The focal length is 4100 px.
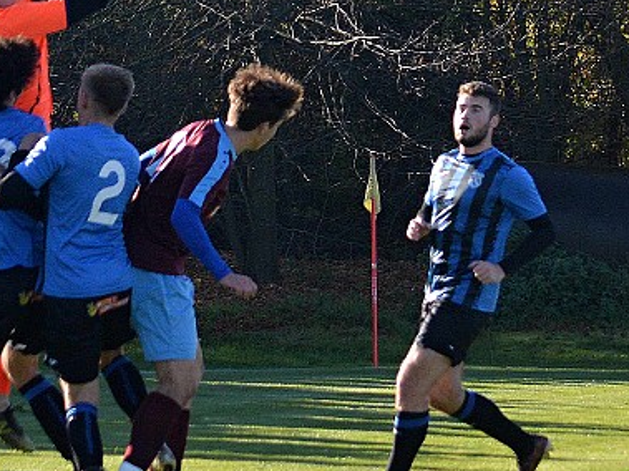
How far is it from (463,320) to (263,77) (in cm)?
166

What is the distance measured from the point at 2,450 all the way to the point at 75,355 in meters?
6.77

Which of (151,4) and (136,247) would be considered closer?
(136,247)

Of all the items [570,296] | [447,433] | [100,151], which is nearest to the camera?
[100,151]

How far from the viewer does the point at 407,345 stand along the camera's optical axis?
4465 cm

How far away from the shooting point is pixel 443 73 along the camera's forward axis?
47.3 meters

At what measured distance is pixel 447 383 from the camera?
1837 cm

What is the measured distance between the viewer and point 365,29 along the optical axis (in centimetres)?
4759

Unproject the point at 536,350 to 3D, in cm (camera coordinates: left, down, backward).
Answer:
(-237, 123, -4375)

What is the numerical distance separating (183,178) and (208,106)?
103ft

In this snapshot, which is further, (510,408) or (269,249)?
(269,249)

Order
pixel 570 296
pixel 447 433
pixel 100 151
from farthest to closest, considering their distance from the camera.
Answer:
pixel 570 296
pixel 447 433
pixel 100 151

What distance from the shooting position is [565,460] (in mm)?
22188

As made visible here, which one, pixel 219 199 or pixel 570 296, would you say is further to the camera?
pixel 570 296

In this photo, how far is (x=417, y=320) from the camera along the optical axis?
1846 inches

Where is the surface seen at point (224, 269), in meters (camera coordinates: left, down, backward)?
(0.35, 0.13, -15.91)

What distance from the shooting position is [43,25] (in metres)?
18.5

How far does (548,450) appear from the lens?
61.0 ft

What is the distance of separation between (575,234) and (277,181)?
15.9 ft

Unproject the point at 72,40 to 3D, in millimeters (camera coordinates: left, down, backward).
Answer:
(2786, -2243, -47260)

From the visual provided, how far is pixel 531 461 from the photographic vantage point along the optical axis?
60.4ft

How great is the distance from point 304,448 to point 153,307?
23.2 ft

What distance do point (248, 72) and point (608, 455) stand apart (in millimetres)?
6387
